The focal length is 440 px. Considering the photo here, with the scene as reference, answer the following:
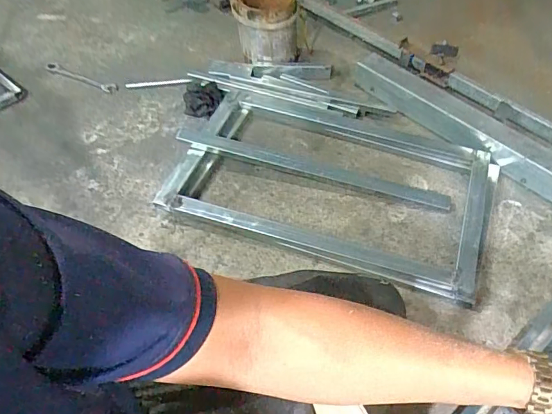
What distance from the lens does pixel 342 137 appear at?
108.0 cm

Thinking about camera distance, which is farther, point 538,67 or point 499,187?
point 538,67

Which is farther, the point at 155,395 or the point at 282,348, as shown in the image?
the point at 155,395

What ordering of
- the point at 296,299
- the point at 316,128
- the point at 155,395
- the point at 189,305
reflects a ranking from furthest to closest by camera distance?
the point at 316,128
the point at 155,395
the point at 296,299
the point at 189,305

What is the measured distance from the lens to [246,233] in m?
0.922

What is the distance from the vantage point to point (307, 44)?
1.386m

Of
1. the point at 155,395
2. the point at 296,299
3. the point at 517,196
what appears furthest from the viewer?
the point at 517,196

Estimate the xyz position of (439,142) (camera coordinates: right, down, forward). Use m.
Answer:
(0.385, -0.153, 1.009)

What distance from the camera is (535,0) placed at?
1210 millimetres

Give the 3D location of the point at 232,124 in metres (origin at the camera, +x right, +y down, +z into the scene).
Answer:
(-0.102, -0.200, 1.139)

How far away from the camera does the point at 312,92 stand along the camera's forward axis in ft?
3.898

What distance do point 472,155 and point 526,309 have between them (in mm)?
374

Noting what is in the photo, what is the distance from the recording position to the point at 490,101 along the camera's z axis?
1005mm

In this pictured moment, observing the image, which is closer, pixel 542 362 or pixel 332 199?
pixel 542 362

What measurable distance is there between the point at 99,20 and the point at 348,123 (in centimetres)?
82.9

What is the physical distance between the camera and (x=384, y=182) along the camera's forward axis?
3.233 ft

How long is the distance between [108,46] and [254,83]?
47.7 centimetres

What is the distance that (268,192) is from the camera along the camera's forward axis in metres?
1.008

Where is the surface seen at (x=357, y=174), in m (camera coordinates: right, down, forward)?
(0.190, -0.075, 1.005)

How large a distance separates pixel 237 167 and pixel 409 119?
43.9 centimetres

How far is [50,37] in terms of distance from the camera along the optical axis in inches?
55.82

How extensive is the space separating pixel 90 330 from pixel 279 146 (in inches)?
34.14

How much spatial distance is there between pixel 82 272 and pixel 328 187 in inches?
29.93
